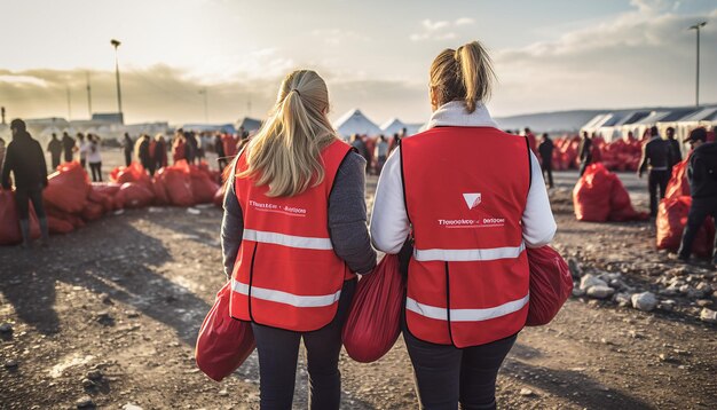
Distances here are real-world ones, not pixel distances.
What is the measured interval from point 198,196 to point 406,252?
8.52 metres

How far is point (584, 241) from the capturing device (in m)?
6.71

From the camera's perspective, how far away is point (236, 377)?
3.08m

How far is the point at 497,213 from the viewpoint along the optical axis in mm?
1558

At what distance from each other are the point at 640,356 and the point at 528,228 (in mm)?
2358

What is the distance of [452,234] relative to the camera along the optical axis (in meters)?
1.54

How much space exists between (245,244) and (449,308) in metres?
0.77

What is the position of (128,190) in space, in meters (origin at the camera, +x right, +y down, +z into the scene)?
(-4.28, -0.27, 8.82)

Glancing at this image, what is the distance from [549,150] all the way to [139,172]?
9903 mm

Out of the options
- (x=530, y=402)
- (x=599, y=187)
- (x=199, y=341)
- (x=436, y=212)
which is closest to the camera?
(x=436, y=212)

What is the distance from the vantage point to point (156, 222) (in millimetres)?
8031

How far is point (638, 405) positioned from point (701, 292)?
7.62 ft

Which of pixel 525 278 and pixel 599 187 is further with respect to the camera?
pixel 599 187

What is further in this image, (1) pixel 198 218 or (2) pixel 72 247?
(1) pixel 198 218

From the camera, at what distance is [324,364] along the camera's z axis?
1.84 meters

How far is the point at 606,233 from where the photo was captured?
23.5ft

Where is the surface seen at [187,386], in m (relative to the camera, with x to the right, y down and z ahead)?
(-1.07, 1.14, 2.97)

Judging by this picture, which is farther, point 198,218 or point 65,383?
point 198,218

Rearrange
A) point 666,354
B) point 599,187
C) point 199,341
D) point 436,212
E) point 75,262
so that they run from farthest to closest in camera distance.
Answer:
point 599,187
point 75,262
point 666,354
point 199,341
point 436,212

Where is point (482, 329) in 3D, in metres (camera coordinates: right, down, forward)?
(0.42, 0.42, 1.58)

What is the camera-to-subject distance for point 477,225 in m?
1.54

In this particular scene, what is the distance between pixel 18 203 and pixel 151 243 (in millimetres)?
1689

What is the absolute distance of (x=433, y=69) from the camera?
5.54ft
